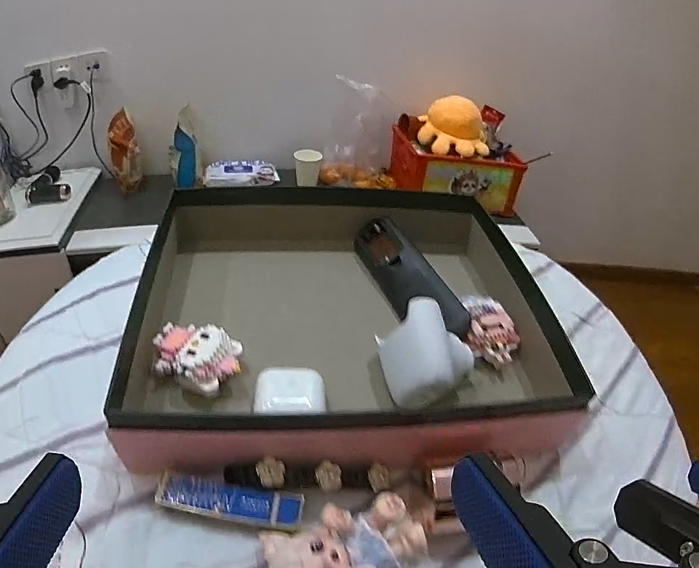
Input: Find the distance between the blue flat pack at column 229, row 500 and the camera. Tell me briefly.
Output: Close to 21 centimetres.
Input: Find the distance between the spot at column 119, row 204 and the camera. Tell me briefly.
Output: Close to 102 centimetres.
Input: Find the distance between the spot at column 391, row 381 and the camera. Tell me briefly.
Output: Close to 27 centimetres.
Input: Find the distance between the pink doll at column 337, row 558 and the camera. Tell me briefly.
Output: Close to 18 centimetres.
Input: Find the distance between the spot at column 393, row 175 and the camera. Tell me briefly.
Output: Close to 125 centimetres.
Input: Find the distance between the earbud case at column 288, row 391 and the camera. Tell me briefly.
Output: Close to 26 centimetres.
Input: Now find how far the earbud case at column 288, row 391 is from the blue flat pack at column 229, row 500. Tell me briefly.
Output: Best guess: 7 centimetres.
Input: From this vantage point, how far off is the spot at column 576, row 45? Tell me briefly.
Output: Estimated at 113 centimetres.
